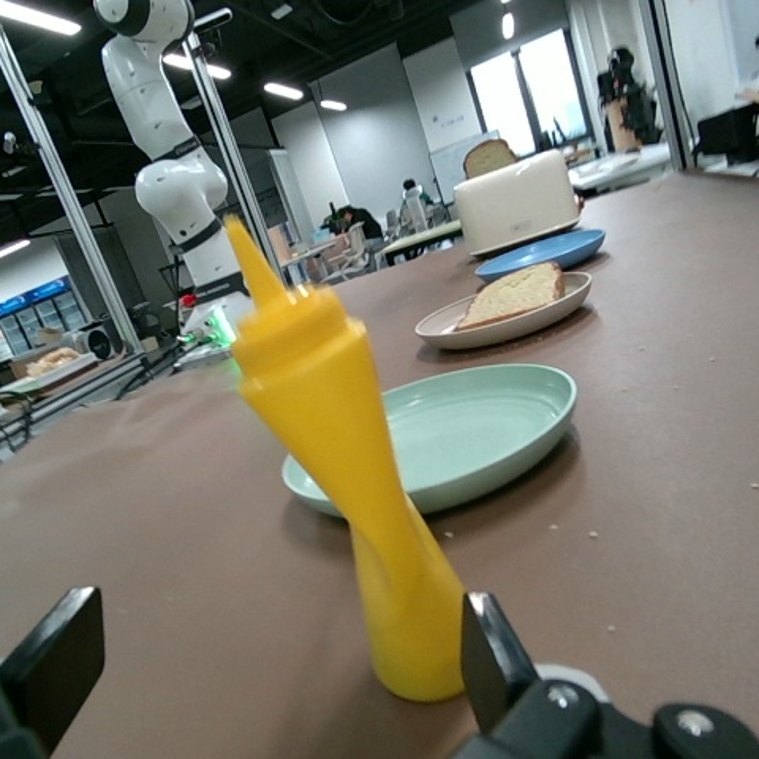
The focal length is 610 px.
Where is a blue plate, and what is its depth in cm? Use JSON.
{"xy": [568, 253], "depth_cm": 84.8}
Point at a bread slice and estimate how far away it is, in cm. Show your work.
Position in the image: (530, 288)
Opposite edges: (466, 312), (561, 277)
Span in the image = sqrt((561 - 466)^2 + (312 - 277)^2) = 101 px
Real span: about 10.9 cm
Distance = focal length * real span / span in the image = 610 * 10.9 / 101 = 65.8 cm
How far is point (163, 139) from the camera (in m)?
1.19
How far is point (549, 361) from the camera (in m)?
0.52
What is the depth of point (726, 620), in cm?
20.2
